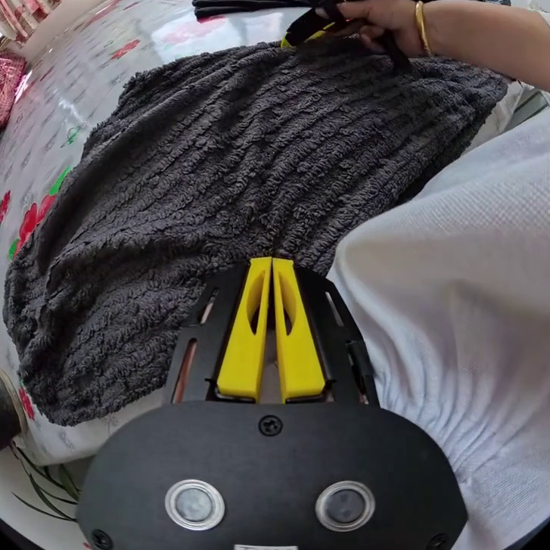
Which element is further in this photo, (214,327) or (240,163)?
(240,163)

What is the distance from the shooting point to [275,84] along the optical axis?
17.2 cm

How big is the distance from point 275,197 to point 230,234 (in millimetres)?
48

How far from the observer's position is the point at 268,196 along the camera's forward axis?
0.561 feet

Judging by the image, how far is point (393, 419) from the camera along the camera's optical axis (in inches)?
1.86

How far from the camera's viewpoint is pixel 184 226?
0.556 feet

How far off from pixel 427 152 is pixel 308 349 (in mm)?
226

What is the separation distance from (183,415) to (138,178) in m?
0.210

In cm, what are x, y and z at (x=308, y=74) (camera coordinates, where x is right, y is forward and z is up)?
(3.7, 17.2, 22.5)

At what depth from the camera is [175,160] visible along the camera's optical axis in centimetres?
17.1

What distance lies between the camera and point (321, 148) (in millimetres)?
166

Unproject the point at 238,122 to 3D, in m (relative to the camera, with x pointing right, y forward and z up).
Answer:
(-0.036, 0.171, 0.145)

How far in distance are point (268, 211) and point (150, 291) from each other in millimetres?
122

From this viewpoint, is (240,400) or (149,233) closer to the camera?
(240,400)

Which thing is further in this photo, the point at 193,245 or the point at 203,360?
the point at 193,245

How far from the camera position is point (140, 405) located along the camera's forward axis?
15.9 centimetres

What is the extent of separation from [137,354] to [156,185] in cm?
15.3

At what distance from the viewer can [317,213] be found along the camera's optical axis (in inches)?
6.74

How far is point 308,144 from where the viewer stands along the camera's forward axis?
0.167 meters

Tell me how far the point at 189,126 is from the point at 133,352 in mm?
219

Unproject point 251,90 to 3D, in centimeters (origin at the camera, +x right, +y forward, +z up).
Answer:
(-2.6, 17.0, 19.3)
